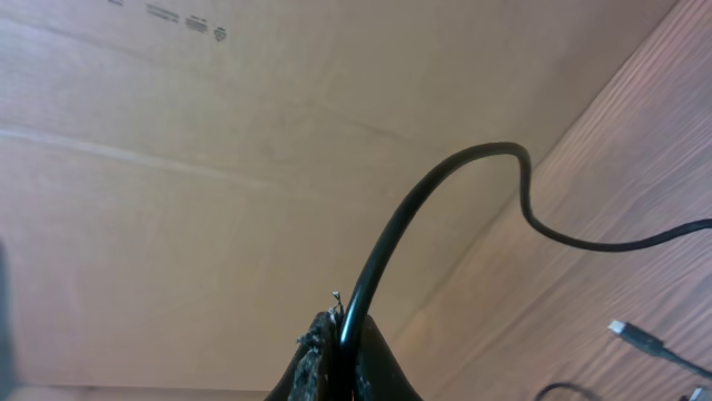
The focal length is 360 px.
The spot at pixel (508, 313) has a depth from the camera of 60 cm.
The spot at pixel (31, 39) has a depth from the camera of 37 cm.
The spot at pixel (151, 360) has a depth from the camera of 78 cm.
